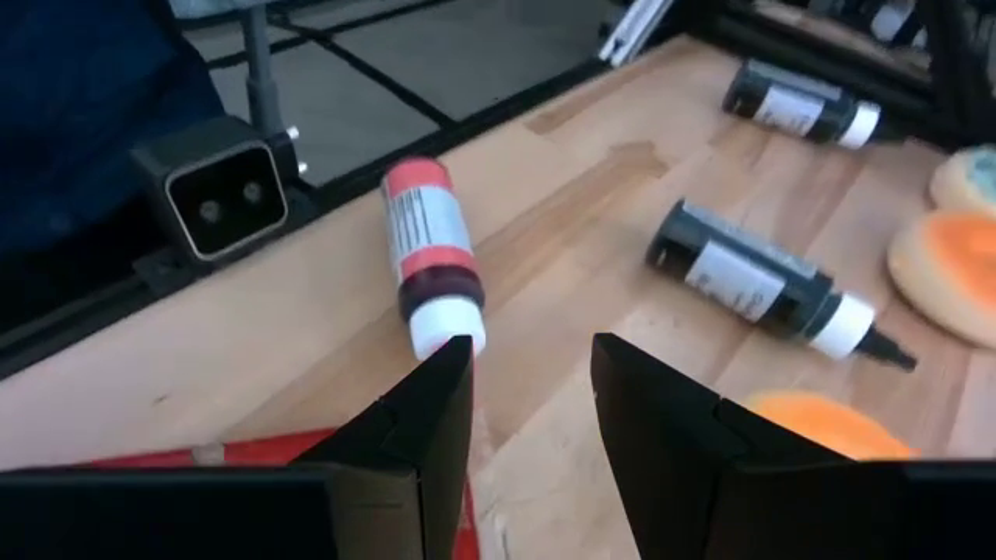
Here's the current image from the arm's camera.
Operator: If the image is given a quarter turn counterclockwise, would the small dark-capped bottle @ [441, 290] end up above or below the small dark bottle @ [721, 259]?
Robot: below
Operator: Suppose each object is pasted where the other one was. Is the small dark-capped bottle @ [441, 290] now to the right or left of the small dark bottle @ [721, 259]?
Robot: right
